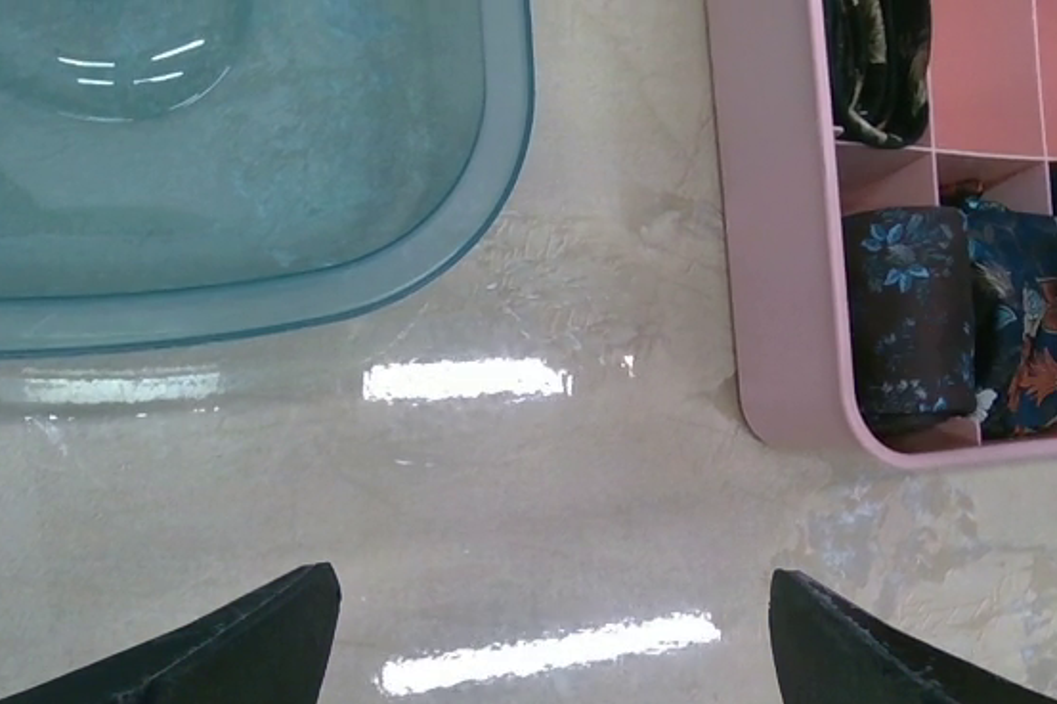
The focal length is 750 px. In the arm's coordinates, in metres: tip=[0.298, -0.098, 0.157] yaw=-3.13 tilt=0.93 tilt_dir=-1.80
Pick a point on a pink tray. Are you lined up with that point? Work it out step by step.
Pink tray: pixel (1035, 77)
Going straight down, the gripper lands at: (447, 542)
Error right in the picture ≈ 0.227 m
Error up in the picture ≈ 0.191 m
Picture right, in the arm's axes = (cos(yaw), sin(yaw)) = (cos(-3.13), sin(-3.13)) = (-1.000, -0.012)
Picture up, in the arm's axes = (-sin(yaw), cos(yaw)) = (0.012, -1.000)
Move = error right × picture right + error up × picture up = 0.227 × (-1.000, -0.012) + 0.191 × (0.012, -1.000) = (-0.225, -0.194) m
New position = tip + move = (0.298, -0.098) + (-0.225, -0.194) = (0.073, -0.292) m
Length of the move = √((-0.225)² + (-0.194)²) = 0.297 m
Lined up (within 0.02 m)? 0.297 ≥ 0.02, so no
